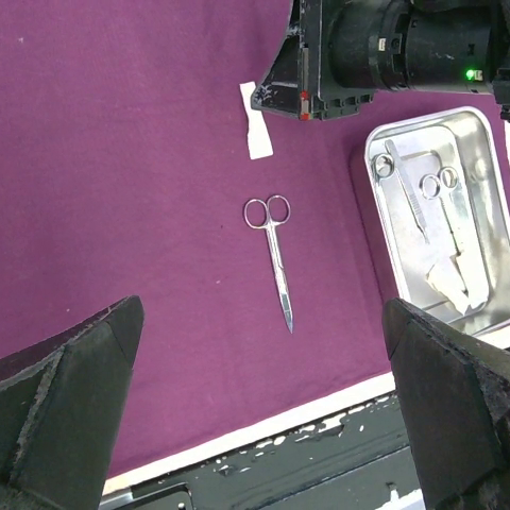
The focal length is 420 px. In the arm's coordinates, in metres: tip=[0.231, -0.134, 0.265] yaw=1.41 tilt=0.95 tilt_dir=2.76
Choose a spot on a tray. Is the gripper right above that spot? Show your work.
Tray: pixel (502, 202)
Spot straight below the gripper: (189, 288)
Offset right in the image ≈ 0.338 m
Offset up in the image ≈ 0.091 m
Image right, in the arm's axes = (cos(yaw), sin(yaw)) = (cos(1.41), sin(1.41)) = (0.160, 0.987)
Image up, in the arm's axes = (-sin(yaw), cos(yaw)) = (-0.987, 0.160)
Move = offset right * image right + offset up * image up = 0.338 * (0.160, 0.987) + 0.091 * (-0.987, 0.160) = (-0.036, 0.348) m
Goal = tip + move = (0.231, -0.134) + (-0.036, 0.348) = (0.195, 0.214) m
Distance to move = sqrt((-0.036)^2 + 0.348^2) = 0.350 m
Lined up (within 0.02 m)? 0.350 >= 0.02, so no
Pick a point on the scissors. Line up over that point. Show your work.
Scissors: pixel (276, 255)
Spot straight below the gripper: (189, 288)
Offset right in the image ≈ 0.087 m
Offset up in the image ≈ 0.032 m
Image right, in the arm's axes = (cos(yaw), sin(yaw)) = (cos(1.41), sin(1.41)) = (0.160, 0.987)
Image up, in the arm's axes = (-sin(yaw), cos(yaw)) = (-0.987, 0.160)
Move = offset right * image right + offset up * image up = 0.087 * (0.160, 0.987) + 0.032 * (-0.987, 0.160) = (-0.018, 0.091) m
Goal = tip + move = (0.231, -0.134) + (-0.018, 0.091) = (0.213, -0.043) m
Distance to move = sqrt((-0.018)^2 + 0.091^2) = 0.093 m
Lined up before moving (within 0.02 m)? 0.093 >= 0.02, so no
